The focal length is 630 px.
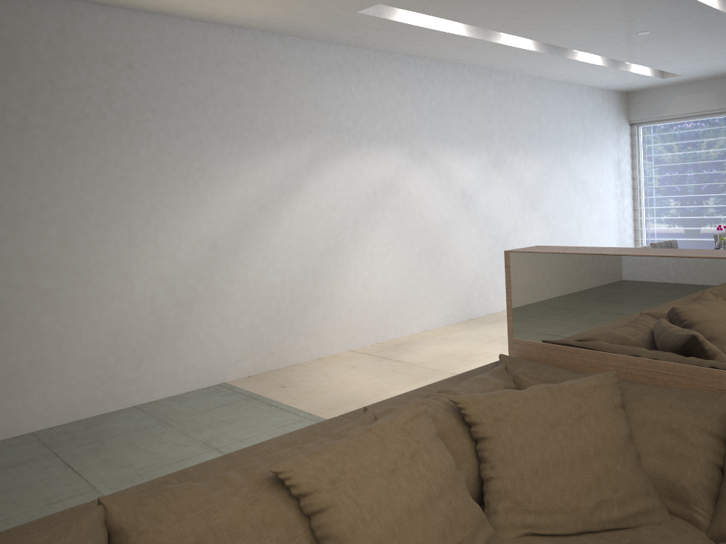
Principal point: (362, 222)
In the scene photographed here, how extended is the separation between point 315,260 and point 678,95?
18.6 feet

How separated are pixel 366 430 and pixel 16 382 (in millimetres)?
2877

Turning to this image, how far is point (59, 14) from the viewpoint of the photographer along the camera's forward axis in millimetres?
3683

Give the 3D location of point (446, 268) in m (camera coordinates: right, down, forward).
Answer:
(0.79, 0.43, 5.96)

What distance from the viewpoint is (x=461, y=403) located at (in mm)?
1655

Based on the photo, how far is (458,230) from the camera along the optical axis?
6078 millimetres

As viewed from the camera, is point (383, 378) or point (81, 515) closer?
point (81, 515)

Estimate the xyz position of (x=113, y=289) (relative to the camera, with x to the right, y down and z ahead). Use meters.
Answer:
(-1.54, 0.41, 3.88)

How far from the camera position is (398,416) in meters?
1.49

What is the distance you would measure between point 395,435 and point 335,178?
3.73 metres

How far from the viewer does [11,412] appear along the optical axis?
11.5ft

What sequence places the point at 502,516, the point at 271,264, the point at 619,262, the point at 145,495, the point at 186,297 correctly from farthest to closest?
1. the point at 271,264
2. the point at 186,297
3. the point at 619,262
4. the point at 502,516
5. the point at 145,495

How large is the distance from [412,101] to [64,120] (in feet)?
9.84

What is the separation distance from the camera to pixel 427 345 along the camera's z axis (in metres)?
5.18

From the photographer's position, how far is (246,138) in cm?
451

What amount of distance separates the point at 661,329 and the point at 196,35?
351 centimetres

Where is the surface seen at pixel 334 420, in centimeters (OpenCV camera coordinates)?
(-8, 54, 170)

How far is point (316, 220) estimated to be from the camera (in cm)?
493

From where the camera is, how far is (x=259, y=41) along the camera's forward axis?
181 inches

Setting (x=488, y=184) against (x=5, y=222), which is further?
(x=488, y=184)

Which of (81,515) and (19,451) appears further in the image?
(19,451)

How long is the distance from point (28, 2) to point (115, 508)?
331cm

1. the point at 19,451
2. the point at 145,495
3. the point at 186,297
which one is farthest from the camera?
the point at 186,297
